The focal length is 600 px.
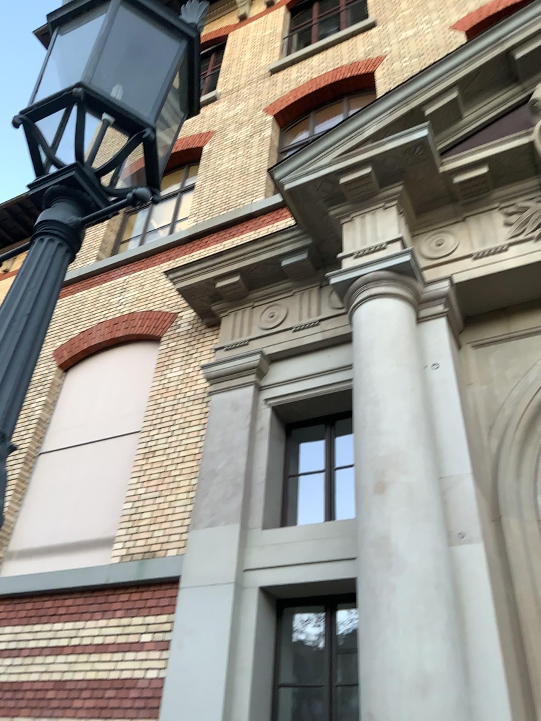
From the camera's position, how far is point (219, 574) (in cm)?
489

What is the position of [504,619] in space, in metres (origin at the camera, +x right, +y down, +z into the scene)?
(1.51, 1.71, 3.86)

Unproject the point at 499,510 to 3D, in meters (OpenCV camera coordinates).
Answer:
(1.64, 1.12, 4.31)

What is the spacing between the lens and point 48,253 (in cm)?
153

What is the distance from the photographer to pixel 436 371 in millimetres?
4660

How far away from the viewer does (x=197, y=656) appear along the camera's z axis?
14.9 feet

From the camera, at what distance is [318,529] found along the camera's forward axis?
4.84 m

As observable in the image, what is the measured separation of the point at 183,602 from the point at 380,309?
2.83 meters

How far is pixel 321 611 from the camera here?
187 inches

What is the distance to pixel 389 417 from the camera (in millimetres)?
4203

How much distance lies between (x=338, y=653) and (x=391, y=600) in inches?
57.9

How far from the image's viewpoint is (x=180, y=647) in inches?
181

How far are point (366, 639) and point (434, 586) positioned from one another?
50cm

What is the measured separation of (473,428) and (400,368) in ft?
2.91

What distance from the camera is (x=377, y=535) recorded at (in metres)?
3.70

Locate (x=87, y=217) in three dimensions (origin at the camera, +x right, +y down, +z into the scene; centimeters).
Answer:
(-51, -38, 168)
